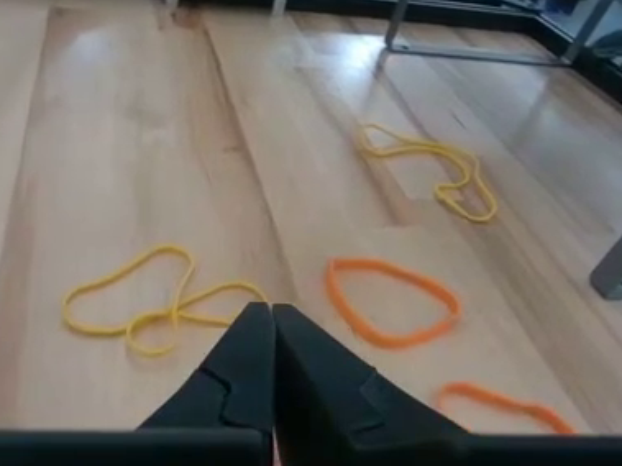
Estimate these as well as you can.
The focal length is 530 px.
* **lens-to-point (130, 46) distance:** 41.4cm
* **sensor-to-point (292, 397) distance:** 8.0cm
* **point (251, 281) depth (from camera):** 25.8cm
* **point (227, 386) to point (251, 281) straight line:** 19.1cm
